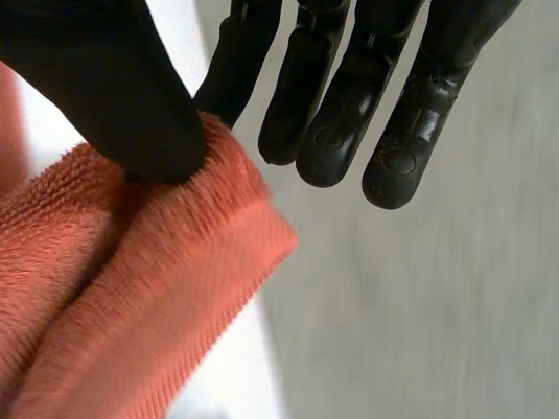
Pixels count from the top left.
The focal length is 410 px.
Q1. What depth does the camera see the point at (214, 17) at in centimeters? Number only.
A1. 64.2

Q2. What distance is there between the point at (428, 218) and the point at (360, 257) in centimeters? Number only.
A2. 10.6

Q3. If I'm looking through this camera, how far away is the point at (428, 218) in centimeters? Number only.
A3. 56.3

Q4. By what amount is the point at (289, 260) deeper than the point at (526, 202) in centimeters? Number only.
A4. 8.6

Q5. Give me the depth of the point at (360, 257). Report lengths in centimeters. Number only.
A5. 58.9

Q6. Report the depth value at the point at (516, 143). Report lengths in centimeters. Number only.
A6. 53.2

